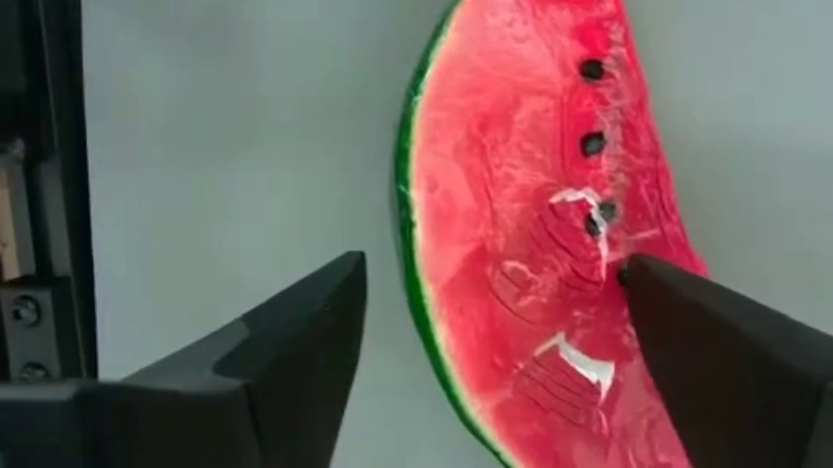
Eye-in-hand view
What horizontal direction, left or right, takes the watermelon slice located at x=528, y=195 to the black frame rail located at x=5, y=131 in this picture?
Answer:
Left
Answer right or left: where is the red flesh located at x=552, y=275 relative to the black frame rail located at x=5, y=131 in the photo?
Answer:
Right
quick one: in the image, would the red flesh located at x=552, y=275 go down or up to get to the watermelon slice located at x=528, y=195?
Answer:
Up
